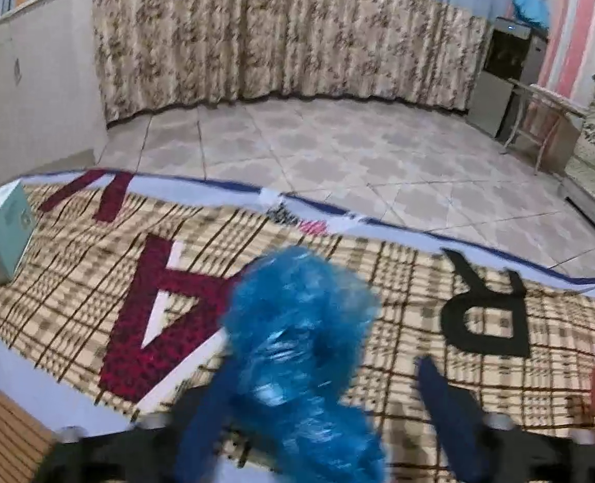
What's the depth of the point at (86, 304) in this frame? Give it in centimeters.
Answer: 15.3 centimeters
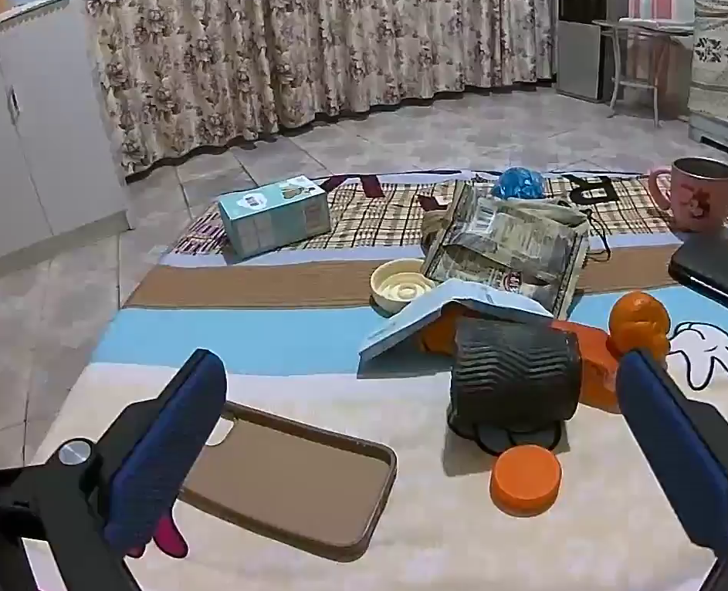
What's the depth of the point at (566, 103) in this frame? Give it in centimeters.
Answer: 254.0 centimeters
